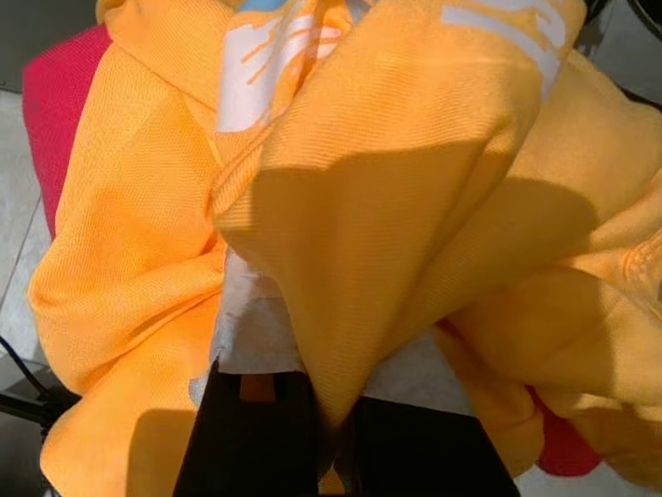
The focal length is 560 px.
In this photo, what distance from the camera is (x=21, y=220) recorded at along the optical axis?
2.530 ft

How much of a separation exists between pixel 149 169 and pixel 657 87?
456 millimetres

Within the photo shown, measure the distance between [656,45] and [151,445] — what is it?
43.2 centimetres

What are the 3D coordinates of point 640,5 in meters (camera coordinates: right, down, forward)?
(0.192, -0.152, 0.372)

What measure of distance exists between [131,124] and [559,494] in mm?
749

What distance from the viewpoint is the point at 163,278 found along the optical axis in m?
0.113

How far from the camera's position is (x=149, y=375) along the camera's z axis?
0.366 feet

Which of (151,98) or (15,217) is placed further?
(15,217)

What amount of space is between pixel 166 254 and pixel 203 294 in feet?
0.039

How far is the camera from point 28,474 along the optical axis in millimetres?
474

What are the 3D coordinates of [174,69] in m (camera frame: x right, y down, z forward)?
(-0.032, -0.037, 0.111)

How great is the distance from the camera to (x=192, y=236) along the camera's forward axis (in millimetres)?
114

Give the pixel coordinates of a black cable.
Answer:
[15,356]

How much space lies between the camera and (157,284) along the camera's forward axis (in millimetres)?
113

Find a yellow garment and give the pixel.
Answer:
[383, 194]

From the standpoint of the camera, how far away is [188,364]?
111mm

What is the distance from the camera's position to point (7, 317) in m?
0.739

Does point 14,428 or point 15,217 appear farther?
point 15,217

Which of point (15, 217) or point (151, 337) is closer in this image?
point (151, 337)
